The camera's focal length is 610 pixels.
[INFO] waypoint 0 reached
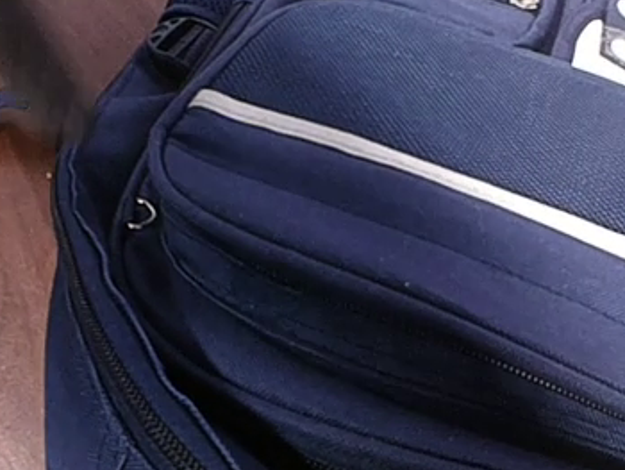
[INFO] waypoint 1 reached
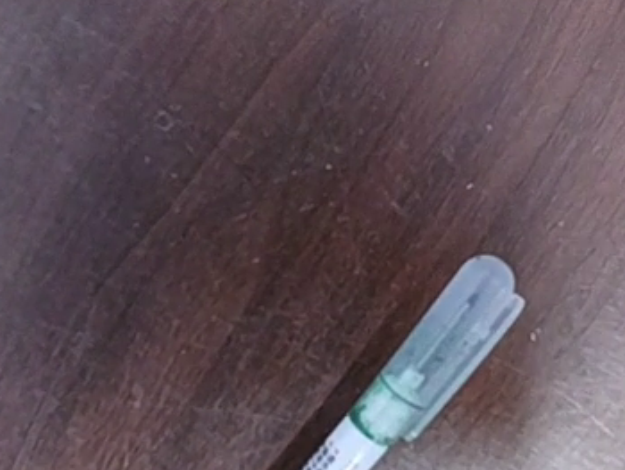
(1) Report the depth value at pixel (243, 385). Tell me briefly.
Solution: 129 mm.
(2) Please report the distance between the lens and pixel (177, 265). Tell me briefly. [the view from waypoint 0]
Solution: 166 mm from the camera.
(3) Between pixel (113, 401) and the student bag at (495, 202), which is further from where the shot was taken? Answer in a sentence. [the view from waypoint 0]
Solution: My answer is the student bag at (495, 202).
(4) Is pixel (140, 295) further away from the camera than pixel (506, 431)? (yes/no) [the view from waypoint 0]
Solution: Yes
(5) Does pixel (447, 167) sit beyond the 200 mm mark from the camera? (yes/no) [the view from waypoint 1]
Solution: No
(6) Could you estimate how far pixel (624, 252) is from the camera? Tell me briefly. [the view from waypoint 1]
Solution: Around 118 mm.
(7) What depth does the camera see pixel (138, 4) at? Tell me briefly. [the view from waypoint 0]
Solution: Approximately 348 mm.
